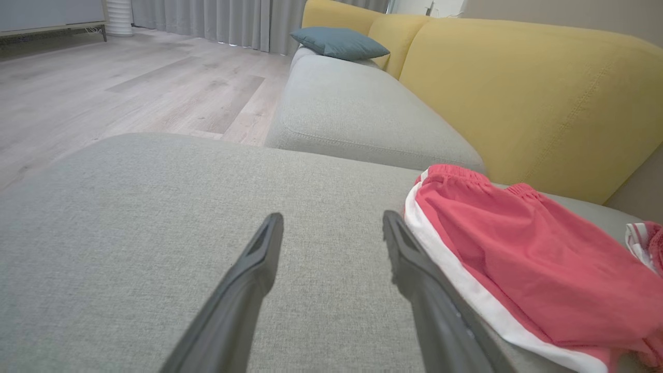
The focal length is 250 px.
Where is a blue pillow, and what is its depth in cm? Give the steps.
Pixel: (339, 43)
Opposite edges: (291, 33), (389, 52)
Size in the image = √((389 - 291)² + (52 - 33)²) = 100 px
Actual size ≈ 64.2 cm
Depth = focal length · actual size / size in the image = 250 · 64.2 / 100 = 160.5 cm
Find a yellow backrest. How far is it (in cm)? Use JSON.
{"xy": [546, 91], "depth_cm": 55.4}
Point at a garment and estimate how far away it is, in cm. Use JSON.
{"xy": [558, 288], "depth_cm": 18.5}
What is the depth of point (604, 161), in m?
0.55
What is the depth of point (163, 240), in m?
0.21
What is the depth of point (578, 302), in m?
0.18
